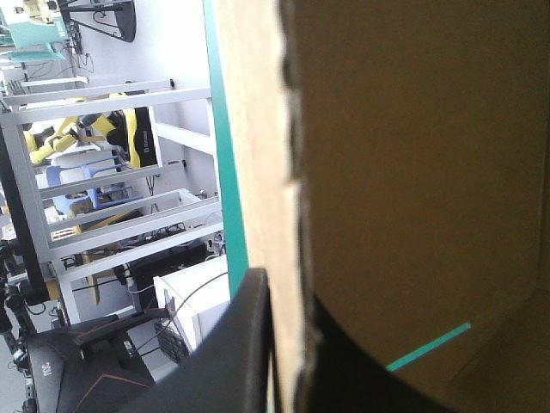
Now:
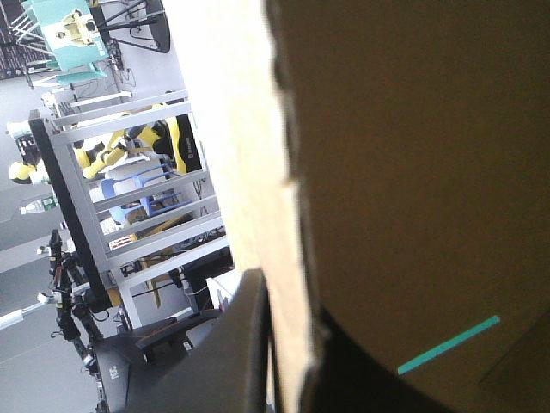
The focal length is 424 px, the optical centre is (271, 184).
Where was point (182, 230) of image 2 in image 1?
[130, 226]
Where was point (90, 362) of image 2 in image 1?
[21, 357]
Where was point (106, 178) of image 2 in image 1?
[53, 165]
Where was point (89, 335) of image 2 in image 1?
[22, 329]
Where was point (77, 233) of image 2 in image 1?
[20, 220]
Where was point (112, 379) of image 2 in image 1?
[44, 375]
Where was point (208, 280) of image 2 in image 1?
[155, 278]
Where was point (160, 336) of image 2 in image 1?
[99, 334]
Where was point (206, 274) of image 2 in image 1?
[153, 272]
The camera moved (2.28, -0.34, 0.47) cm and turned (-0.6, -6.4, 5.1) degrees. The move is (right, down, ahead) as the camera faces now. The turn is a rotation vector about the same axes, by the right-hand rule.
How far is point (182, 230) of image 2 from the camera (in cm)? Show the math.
Match in image 1: (130, 226)
Lens distortion: small
Without the rotation = (130, 226) rotated by (0.6, 6.4, -5.1) degrees = (185, 230)
Disparity in x = 185 - 182 = 3 px, too small to triangulate
Estimated depth ≈ 182.3 cm
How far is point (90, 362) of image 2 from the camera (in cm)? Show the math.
Match in image 1: (21, 357)
Lens distortion: small
Without the rotation = (21, 357) rotated by (0.6, 6.4, -5.1) degrees = (97, 361)
Disparity in x = 97 - 90 = 7 px, too small to triangulate
Estimated depth ≈ 162.6 cm
